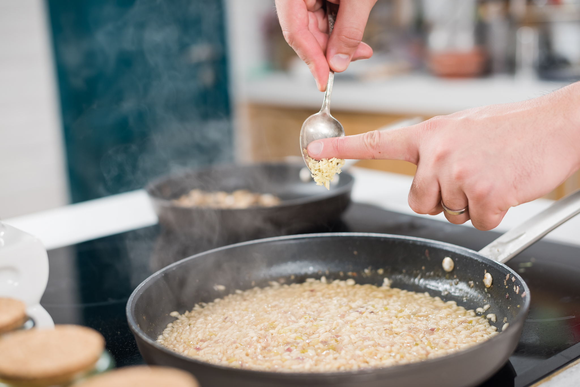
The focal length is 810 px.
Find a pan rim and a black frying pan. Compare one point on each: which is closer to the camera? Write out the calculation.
Pan rim: at (325, 374), depth ≈ 53.6 cm
Black frying pan: at (252, 219), depth ≈ 84.0 cm
Compare the depths: 53.6 < 84.0
Closer: pan rim
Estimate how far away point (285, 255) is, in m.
0.792
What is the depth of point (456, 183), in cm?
66.8
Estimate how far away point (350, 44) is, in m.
0.797
